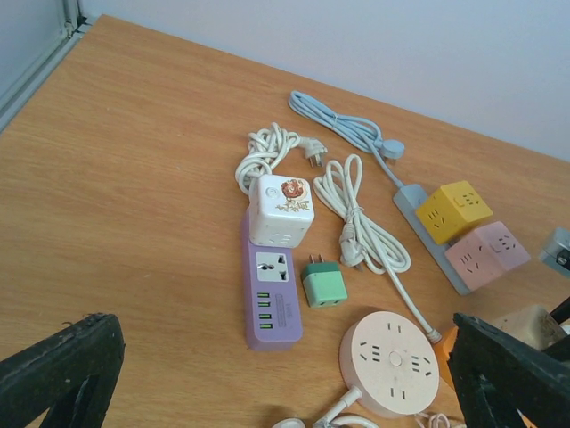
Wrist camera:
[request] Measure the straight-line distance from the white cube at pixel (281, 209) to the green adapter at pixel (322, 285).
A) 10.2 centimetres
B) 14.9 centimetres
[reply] A
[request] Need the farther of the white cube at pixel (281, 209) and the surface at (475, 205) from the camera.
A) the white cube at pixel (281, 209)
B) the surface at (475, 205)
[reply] B
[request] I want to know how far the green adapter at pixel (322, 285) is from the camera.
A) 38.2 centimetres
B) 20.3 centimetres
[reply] A
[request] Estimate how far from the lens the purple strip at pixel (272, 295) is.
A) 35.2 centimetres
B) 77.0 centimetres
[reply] A
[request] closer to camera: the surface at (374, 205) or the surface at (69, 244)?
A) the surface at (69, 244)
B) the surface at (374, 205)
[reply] A
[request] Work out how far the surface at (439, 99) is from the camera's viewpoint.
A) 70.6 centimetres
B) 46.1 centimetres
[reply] A
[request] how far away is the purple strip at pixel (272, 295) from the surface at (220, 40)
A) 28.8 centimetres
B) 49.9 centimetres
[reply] B
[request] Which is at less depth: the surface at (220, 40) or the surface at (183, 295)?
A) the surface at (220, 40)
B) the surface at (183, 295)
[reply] B
